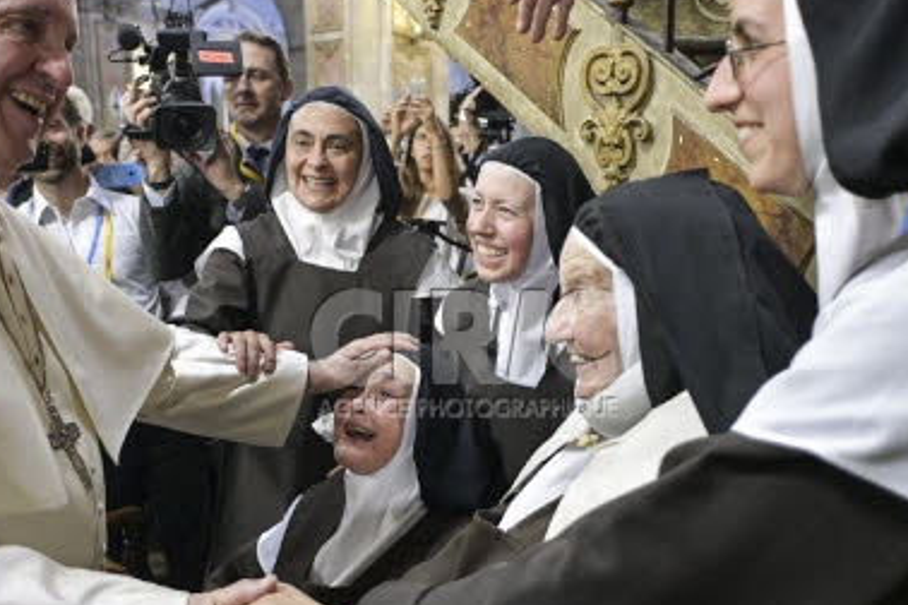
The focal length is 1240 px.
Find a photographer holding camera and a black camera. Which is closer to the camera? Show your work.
Photographer holding camera: pixel (217, 174), depth ~ 262.5 cm
Black camera: pixel (178, 80), depth ~ 229.7 cm
Compare the depths: 229.7 < 262.5
Answer: black camera
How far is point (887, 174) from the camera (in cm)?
80.4
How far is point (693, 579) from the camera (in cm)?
75.8
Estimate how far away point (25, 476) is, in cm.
102.1
